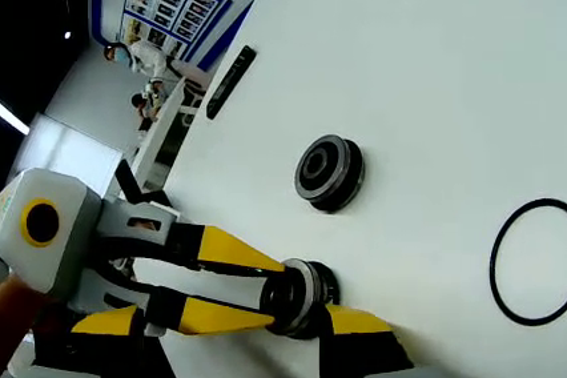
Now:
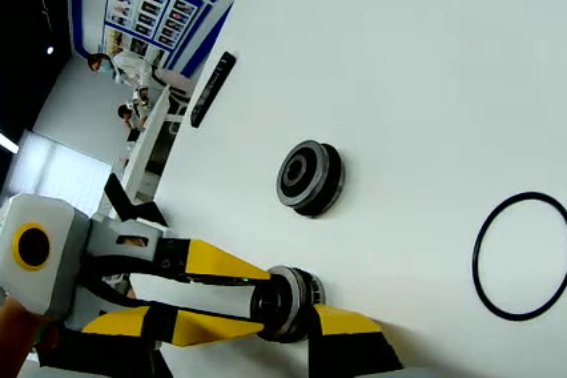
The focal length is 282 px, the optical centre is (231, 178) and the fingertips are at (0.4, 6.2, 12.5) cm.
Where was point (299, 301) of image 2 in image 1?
[312, 296]
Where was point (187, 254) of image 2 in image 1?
[200, 241]
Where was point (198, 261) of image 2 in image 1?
[212, 248]
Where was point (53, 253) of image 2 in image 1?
[62, 230]
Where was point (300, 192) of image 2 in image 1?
[319, 185]
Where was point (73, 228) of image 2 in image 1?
[84, 206]
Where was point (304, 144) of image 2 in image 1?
[326, 138]
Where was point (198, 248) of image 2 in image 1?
[213, 235]
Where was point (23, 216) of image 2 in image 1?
[33, 190]
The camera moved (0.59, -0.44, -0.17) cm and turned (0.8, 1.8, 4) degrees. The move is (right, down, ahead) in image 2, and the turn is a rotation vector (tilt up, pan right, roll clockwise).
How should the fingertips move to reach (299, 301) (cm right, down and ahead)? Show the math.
Match in image 1: (312, 296)
Lens distortion: too large to triangulate
Estimated depth ≈ 12.2 cm
Right of the camera ≈ 3.2 cm
Down from the camera ≈ 5.8 cm
From the fingertips = (right, down, depth) - fingertips = (3.2, 5.8, 12.2) - (0.4, 6.2, 12.5) = (2.8, -0.4, -0.3) cm
Between the fingers? maybe
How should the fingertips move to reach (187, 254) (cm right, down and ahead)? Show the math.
Match in image 1: (200, 241)
Lens distortion: small
With the camera's turn undone = (200, 241) rotated by (-0.8, -1.8, -4) degrees = (196, 248)
Parallax in x = 196 - 187 = 9 px, too small to triangulate
Estimated depth ≈ 15.2 cm
Right of the camera ≈ -2.5 cm
Down from the camera ≈ 4.3 cm
From the fingertips = (right, down, depth) - fingertips = (-2.5, 4.3, 15.2) - (0.4, 6.2, 12.5) = (-2.9, -1.9, 2.7) cm
Between the fingers? no
